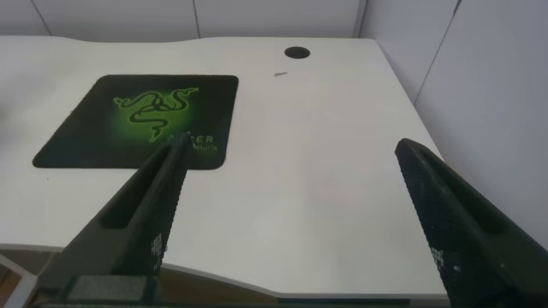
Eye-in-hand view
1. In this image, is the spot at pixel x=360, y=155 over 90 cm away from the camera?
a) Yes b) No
b
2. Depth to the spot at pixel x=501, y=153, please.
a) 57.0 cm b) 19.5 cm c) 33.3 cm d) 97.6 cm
c
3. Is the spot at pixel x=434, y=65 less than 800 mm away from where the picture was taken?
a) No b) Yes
b
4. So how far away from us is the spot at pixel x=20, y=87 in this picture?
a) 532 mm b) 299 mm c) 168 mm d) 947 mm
a
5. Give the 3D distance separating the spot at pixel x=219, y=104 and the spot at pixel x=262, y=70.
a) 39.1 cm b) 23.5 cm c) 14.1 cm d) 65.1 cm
c
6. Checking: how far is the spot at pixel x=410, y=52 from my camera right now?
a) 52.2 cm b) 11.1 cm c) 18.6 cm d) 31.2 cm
a
